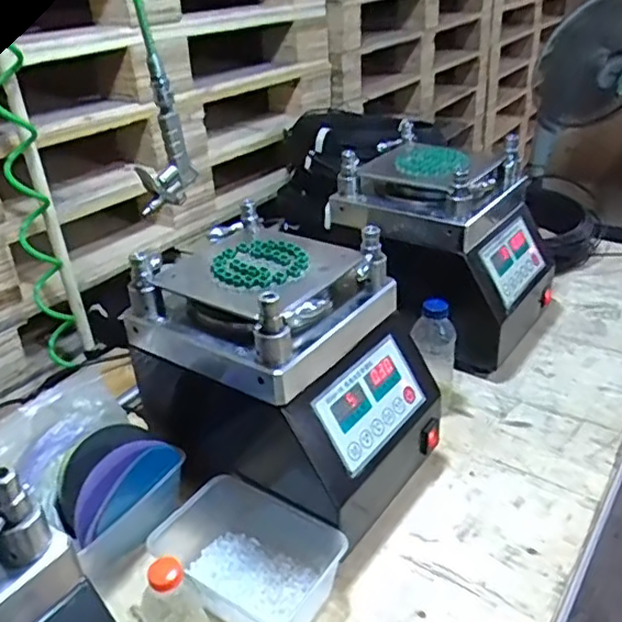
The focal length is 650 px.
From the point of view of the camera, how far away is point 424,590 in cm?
65.9

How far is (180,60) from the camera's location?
127.6 centimetres

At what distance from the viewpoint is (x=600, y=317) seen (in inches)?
44.40

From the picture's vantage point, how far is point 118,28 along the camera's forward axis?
3.705ft

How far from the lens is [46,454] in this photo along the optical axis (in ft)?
2.297

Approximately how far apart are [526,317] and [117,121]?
2.538ft

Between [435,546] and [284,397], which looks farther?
[435,546]

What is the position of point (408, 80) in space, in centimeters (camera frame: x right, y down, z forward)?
(33.5, -79.3, 223.9)

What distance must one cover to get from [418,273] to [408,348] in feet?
0.677

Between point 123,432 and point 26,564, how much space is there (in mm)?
332

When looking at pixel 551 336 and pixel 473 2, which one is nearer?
pixel 551 336

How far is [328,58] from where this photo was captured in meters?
1.652

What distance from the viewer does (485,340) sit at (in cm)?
95.8

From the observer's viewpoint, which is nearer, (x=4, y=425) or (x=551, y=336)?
(x=4, y=425)

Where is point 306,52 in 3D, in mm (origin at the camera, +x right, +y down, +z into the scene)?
(-12, -643, 1614)

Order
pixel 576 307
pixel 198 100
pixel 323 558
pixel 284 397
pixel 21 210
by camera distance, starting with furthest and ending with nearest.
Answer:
1. pixel 198 100
2. pixel 576 307
3. pixel 21 210
4. pixel 323 558
5. pixel 284 397

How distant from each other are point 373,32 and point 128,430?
6.211 ft

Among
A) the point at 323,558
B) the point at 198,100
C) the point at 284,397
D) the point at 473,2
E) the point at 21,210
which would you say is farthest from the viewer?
the point at 473,2

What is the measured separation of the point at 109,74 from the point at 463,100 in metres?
1.689

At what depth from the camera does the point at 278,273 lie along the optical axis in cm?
69.0

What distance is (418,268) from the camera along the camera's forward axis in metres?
0.932

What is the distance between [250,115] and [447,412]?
3.059 feet

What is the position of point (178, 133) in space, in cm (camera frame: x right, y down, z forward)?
(-16.5, -22.2, 81.1)
